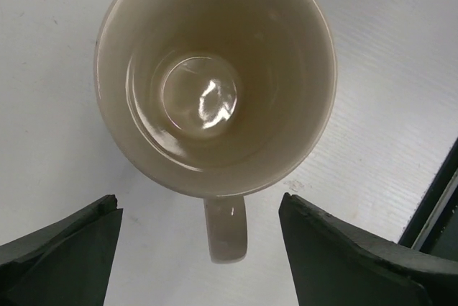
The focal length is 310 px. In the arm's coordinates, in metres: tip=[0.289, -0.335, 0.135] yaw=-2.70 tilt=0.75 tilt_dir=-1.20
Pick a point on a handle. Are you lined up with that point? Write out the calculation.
Handle: pixel (224, 209)
Spot straight below the gripper: (199, 204)
Error right in the picture ≈ 0.010 m
Error up in the picture ≈ 0.001 m
Picture right, in the arm's axes = (cos(yaw), sin(yaw)) = (cos(-2.70), sin(-2.70)) = (-0.904, -0.427)
Picture up, in the arm's axes = (-sin(yaw), cos(yaw)) = (0.427, -0.904)
Move = error right × picture right + error up × picture up = 0.010 × (-0.904, -0.427) + 0.001 × (0.427, -0.904) = (-0.009, -0.005) m
Goal = tip + move = (0.289, -0.335) + (-0.009, -0.005) = (0.280, -0.340) m
Distance to move = √((-0.009)² + (-0.005)²) = 0.010 m
Lined up (within 0.02 m)? 0.010 < 0.02, so yes
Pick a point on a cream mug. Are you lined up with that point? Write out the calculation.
Cream mug: pixel (224, 84)
Spot straight below the gripper: (199, 204)
Error right in the picture ≈ 0.023 m
Error up in the picture ≈ 0.068 m
Picture right, in the arm's axes = (cos(yaw), sin(yaw)) = (cos(-2.70), sin(-2.70)) = (-0.904, -0.427)
Picture up, in the arm's axes = (-sin(yaw), cos(yaw)) = (0.427, -0.904)
Move = error right × picture right + error up × picture up = 0.023 × (-0.904, -0.427) + 0.068 × (0.427, -0.904) = (0.008, -0.071) m
Goal = tip + move = (0.289, -0.335) + (0.008, -0.071) = (0.297, -0.406) m
Distance to move = √(0.008² + (-0.071)²) = 0.071 m
Lined up (within 0.02 m)? 0.071 ≥ 0.02, so no
